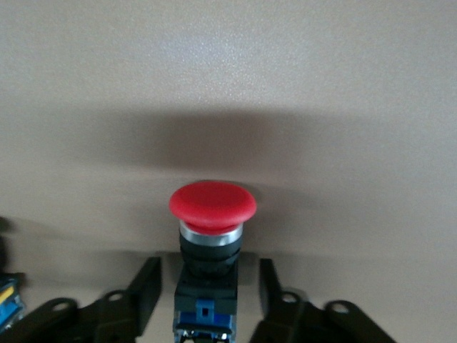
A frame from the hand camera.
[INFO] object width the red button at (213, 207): 1.5in
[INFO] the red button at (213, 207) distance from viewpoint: 4.7in
